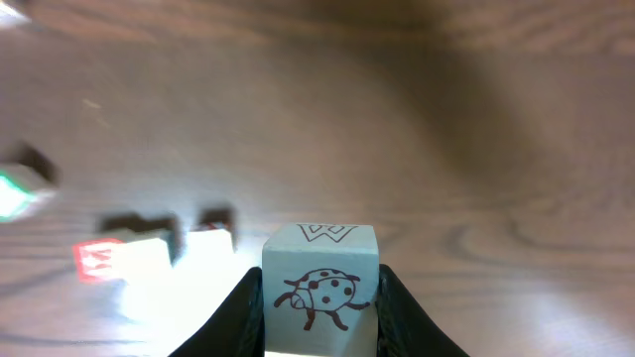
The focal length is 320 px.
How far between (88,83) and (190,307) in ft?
0.679

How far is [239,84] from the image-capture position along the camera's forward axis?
279 mm

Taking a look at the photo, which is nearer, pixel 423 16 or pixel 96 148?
pixel 96 148

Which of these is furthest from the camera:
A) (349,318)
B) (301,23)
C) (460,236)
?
(460,236)

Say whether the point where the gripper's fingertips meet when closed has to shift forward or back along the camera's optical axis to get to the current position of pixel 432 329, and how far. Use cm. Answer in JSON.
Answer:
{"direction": "back", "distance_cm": 3.4}

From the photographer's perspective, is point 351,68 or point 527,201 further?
point 527,201

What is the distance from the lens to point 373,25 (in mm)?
299

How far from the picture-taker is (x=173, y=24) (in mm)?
264

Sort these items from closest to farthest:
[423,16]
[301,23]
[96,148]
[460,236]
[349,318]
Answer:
[349,318] < [96,148] < [301,23] < [423,16] < [460,236]

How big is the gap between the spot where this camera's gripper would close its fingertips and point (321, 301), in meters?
0.010

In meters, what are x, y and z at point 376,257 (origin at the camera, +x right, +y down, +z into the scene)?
(0.016, 0.021, 0.085)

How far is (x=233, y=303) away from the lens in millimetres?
71

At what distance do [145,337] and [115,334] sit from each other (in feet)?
0.080

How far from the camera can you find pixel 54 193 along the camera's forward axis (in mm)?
257

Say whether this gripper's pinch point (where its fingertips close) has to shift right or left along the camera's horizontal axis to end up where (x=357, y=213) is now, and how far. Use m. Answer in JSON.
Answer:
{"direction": "right", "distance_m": 0.042}

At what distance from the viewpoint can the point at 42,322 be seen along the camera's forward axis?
0.264 metres

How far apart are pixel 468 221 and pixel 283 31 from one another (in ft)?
0.867

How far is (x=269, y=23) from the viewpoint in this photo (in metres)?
0.280

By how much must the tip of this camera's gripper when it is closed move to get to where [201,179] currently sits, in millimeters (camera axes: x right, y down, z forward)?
(-98, -32, 185)

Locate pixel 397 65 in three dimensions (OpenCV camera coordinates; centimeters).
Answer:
(7.9, -10.6, 30.7)

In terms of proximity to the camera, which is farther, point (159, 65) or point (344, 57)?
point (344, 57)

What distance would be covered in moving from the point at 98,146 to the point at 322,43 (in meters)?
0.210

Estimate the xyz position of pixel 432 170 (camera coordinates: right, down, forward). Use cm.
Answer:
(11.8, -0.7, 32.4)

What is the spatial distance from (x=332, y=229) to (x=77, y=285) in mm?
271

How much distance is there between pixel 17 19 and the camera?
242mm

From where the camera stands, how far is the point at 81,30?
0.251 m

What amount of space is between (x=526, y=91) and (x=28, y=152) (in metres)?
0.465
